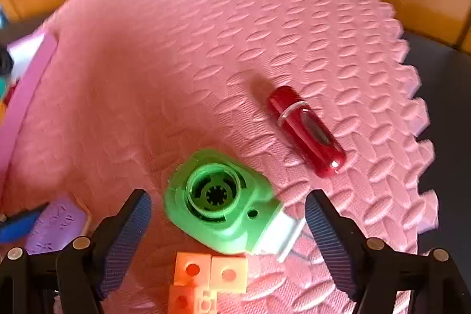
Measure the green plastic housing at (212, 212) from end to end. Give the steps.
True span ≈ 4.7 cm
Edges: (195, 239), (244, 165)
Span in the image = sqrt((244 - 195)^2 + (239 - 165)^2) = 89 px
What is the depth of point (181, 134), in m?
0.19
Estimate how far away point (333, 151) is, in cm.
14.6
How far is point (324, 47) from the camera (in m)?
0.23
